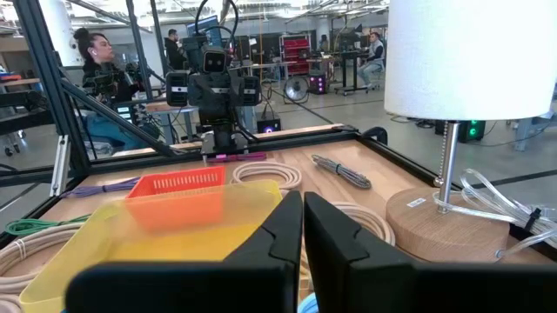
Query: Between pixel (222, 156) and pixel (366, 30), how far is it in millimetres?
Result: Somewhere around 4672 mm.
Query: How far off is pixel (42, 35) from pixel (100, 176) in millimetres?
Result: About 330 mm apart.
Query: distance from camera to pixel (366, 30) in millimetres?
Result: Estimated at 4606 mm.
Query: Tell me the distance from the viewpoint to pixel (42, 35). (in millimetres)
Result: It's 599 mm away.
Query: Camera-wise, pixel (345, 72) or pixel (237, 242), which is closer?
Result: Going with pixel (237, 242).
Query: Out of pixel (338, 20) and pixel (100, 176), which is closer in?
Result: Pixel (100, 176).
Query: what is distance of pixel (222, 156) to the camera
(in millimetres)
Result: Close to 723 mm.
